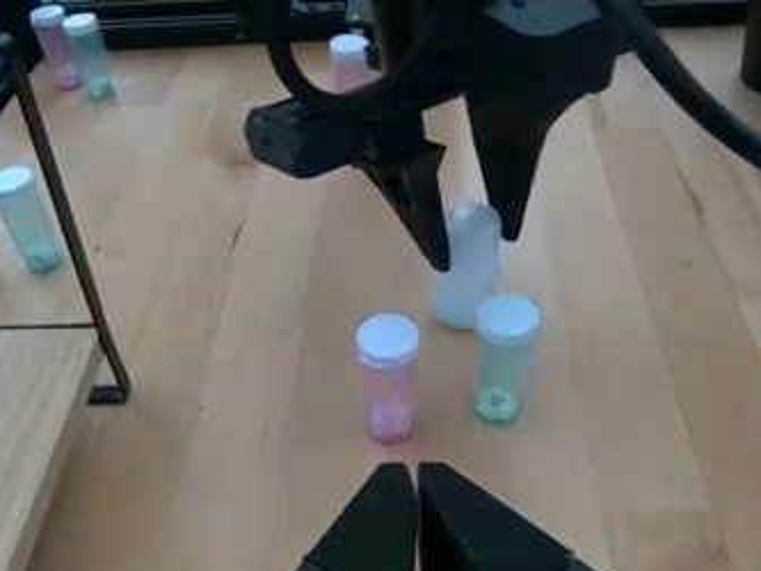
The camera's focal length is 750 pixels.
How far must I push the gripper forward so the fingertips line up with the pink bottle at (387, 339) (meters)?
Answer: About 0.205 meters, forward only.
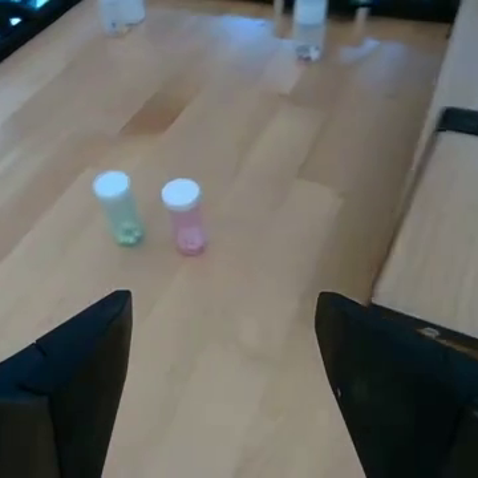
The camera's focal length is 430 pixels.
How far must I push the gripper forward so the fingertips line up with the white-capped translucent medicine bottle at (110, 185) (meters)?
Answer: About 0.212 meters, forward only.
